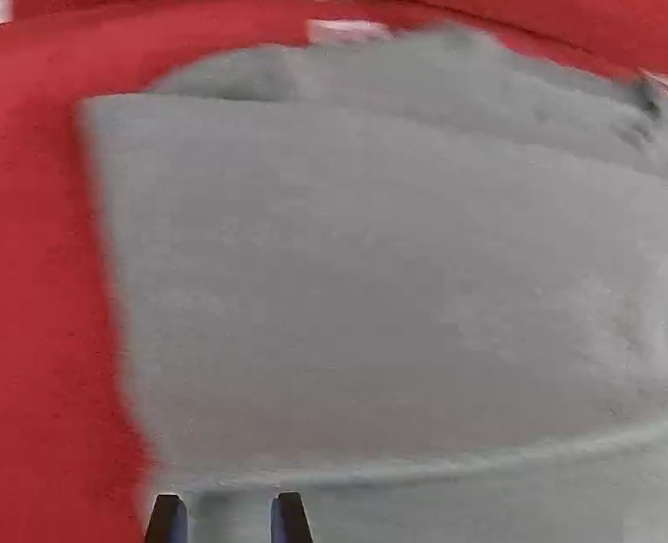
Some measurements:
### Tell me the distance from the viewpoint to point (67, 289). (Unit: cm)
roughly 19.0 cm

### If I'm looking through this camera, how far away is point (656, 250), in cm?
roughly 23.5 cm

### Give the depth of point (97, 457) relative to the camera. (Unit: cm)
roughly 16.9 cm

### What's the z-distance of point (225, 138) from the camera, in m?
roughly 0.210 m

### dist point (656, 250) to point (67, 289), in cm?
roughly 27.4 cm

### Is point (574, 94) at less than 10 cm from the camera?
no

